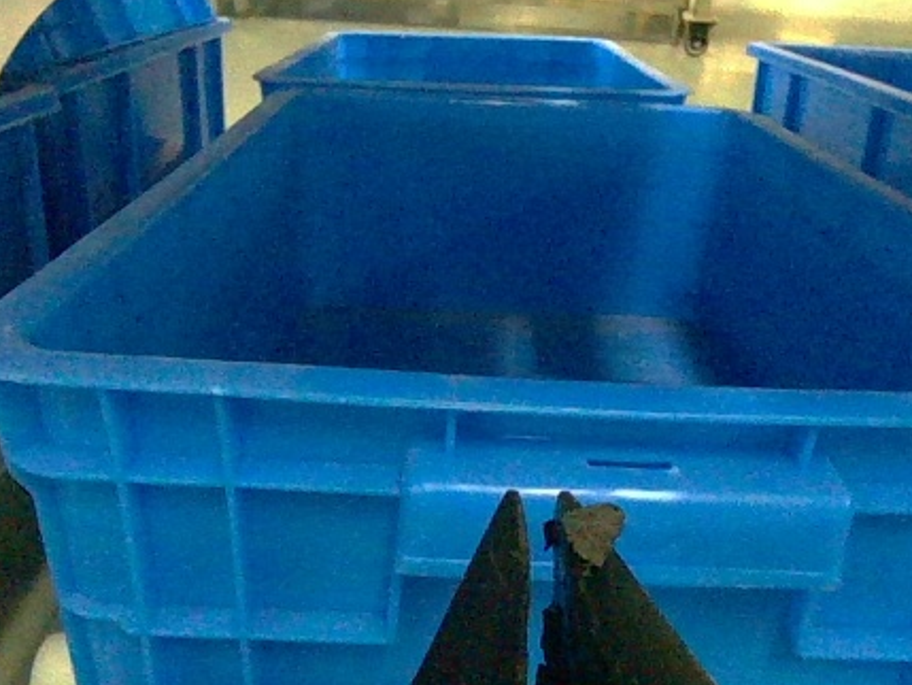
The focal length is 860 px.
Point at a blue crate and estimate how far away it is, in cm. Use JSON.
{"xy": [353, 62], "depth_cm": 97.7}
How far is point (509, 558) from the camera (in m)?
0.085
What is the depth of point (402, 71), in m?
0.985
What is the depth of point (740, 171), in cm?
54.4
